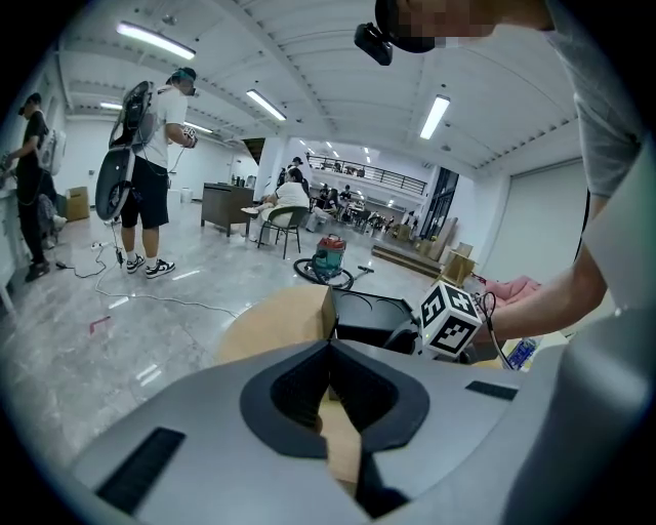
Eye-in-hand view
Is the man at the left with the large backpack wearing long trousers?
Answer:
No, he's wearing shorts.
closest to cam between point (411, 283) and the point near (451, 318)?
Answer:
the point near (451, 318)
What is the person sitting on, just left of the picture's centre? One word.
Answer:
Chair
Length of the straight line joining point (391, 135) and the point near (451, 318)? (in m) No need to be exact.
Answer:
4.3 metres
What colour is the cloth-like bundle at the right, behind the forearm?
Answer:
The bundle is pink.
